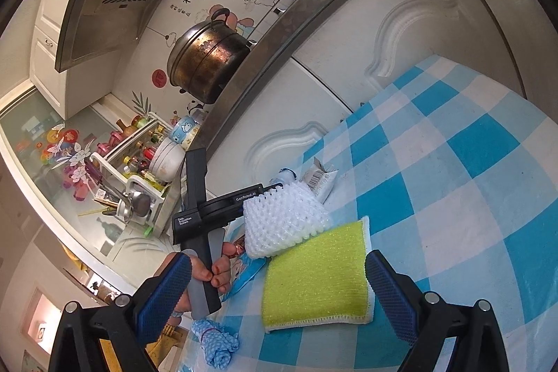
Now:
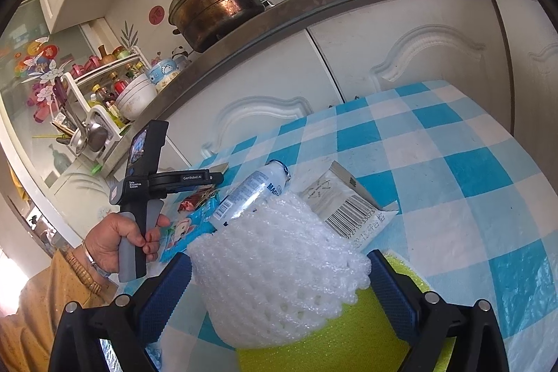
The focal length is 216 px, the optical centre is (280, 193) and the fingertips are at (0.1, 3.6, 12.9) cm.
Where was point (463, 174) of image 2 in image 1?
[468, 152]
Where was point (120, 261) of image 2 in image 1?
[190, 299]
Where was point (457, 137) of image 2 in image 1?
[457, 114]
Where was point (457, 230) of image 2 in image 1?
[469, 215]
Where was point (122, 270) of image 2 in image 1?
[193, 308]
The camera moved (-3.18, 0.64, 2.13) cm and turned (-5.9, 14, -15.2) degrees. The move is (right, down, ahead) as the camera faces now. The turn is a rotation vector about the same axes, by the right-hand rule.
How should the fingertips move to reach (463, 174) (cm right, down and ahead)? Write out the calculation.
Match in image 1: (468, 152)
Lens distortion: too large to triangulate
Depth ≈ 13.5 cm
Right of the camera ≈ 15.9 cm
Down from the camera ≈ -1.7 cm
From the fingertips = (right, down, depth) - fingertips = (15.9, -1.7, 13.5) - (0.1, 3.6, 12.9) = (15.8, -5.3, 0.6) cm
Between the fingers? no
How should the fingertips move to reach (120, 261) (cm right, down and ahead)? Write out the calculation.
Match in image 1: (190, 299)
Lens distortion: too large to triangulate
Depth ≈ 20.3 cm
Right of the camera ≈ -19.9 cm
Down from the camera ≈ 8.5 cm
From the fingertips = (right, down, depth) - fingertips = (-19.9, 8.5, 20.3) - (0.1, 3.6, 12.9) = (-20.0, 4.9, 7.4) cm
Between the fingers? no
